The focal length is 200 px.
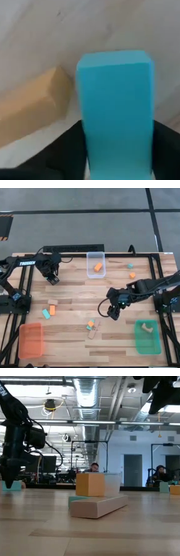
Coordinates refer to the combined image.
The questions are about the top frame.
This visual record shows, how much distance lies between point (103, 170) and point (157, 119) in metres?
0.04

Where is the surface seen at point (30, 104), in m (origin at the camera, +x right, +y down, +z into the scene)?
(-0.026, 0.006, 0.089)

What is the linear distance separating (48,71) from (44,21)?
0.086 ft

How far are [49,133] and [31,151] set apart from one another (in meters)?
0.02

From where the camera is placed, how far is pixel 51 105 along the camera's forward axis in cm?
9.0

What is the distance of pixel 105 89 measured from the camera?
8.2 centimetres

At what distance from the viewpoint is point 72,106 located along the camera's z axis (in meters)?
0.12

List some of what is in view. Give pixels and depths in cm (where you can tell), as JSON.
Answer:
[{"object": "light blue block", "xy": [115, 115], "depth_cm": 8.5}, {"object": "orange-tan block", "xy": [12, 120]}]

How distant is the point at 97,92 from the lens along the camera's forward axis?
0.08 m

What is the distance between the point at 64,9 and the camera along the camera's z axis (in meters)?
0.10

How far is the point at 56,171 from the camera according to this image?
5.7 cm

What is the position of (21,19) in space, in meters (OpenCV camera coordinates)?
(-0.035, -0.037, 0.106)

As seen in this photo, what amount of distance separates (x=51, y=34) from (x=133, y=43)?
0.142 ft

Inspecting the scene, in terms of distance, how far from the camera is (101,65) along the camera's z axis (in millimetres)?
80

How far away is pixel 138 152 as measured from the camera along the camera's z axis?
89 millimetres

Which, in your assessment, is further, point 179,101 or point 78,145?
point 179,101

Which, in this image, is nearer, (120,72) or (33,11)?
(120,72)

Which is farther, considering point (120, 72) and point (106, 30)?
point (106, 30)
